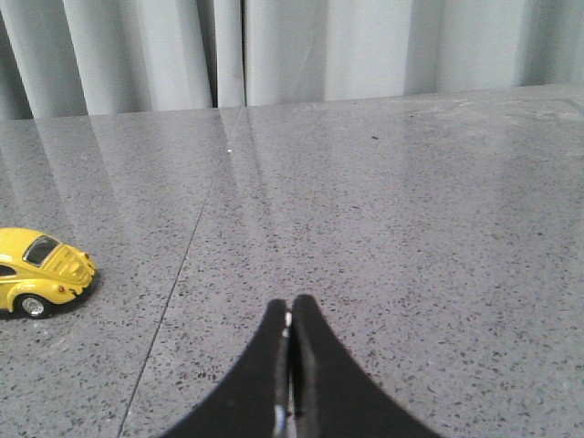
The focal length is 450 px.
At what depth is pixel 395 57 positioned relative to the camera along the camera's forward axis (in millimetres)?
653

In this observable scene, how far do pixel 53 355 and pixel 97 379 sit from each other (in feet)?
0.111

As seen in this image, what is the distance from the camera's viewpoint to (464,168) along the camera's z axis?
0.410 meters

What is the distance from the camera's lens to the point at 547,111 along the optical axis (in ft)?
1.806

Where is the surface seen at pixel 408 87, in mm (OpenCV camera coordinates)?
(178, -182, 675)

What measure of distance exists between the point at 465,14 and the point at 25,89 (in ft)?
2.146

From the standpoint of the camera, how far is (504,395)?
0.189 meters

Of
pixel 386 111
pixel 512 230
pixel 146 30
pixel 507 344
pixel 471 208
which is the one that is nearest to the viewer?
pixel 507 344

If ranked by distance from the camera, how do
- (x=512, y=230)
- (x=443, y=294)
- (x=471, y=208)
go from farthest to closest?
(x=471, y=208) > (x=512, y=230) > (x=443, y=294)

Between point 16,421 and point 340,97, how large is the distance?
606 millimetres

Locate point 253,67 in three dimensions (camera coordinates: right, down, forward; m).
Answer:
(-0.052, -0.204, 0.653)

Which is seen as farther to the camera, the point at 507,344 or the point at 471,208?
the point at 471,208

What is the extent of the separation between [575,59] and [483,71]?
133mm

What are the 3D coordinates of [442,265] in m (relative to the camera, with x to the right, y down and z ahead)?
(0.093, 0.034, 0.275)

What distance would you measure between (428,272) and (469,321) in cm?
4.4

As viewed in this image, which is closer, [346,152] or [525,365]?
[525,365]

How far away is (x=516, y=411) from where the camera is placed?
18.2 centimetres

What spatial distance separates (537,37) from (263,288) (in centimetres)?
61.6

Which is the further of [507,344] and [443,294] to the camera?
[443,294]

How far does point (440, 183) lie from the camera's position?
38.2 centimetres

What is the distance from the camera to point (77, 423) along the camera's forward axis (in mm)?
190

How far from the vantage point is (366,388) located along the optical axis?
0.073m

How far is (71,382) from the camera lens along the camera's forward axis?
8.28 inches
